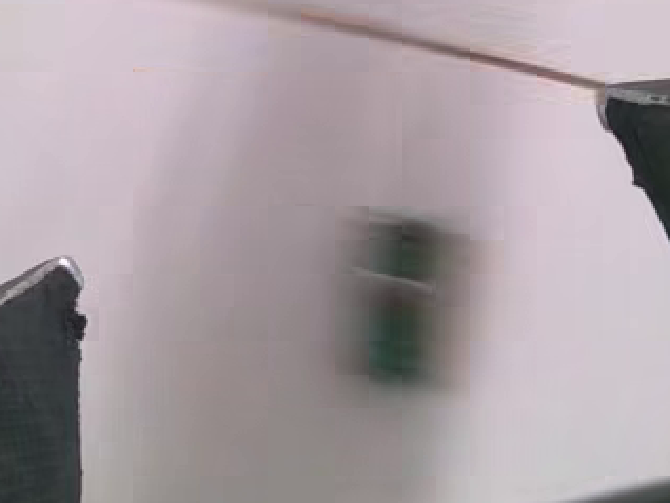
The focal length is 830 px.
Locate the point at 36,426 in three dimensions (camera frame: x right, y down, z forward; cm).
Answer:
(-3.2, 1.9, 8.8)

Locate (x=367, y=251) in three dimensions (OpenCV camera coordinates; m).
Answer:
(0.008, 0.000, 0.216)

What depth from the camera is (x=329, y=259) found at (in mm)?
215

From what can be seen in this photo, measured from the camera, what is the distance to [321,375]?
0.21 m

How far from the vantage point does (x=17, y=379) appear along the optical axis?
0.09m

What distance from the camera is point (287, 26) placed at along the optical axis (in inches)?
9.30

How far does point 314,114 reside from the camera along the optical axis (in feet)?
0.75

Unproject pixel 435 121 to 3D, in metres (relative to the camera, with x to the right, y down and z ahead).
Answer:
(0.028, -0.036, 0.229)

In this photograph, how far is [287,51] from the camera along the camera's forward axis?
9.20 inches

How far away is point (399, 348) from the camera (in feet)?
0.69

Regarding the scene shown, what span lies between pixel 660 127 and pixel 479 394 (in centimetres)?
12.6

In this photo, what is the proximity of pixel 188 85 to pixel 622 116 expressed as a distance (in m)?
0.15

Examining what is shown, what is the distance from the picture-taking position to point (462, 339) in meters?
0.21

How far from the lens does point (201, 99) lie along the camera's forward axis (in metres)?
0.23
